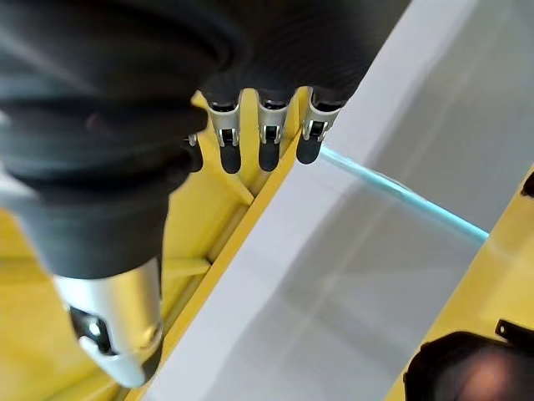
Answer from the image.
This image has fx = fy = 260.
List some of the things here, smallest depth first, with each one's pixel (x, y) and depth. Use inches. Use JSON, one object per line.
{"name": "black plastic part", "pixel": [150, 367], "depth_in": 3.2}
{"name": "black plastic part", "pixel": [307, 151], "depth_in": 6.4}
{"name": "black plastic part", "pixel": [229, 154], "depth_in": 6.7}
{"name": "black plastic part", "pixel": [269, 155], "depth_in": 7.2}
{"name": "black plastic part", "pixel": [521, 337], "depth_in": 9.1}
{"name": "black plastic part", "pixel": [424, 373], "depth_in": 12.2}
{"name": "black plastic part", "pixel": [527, 190], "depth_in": 12.9}

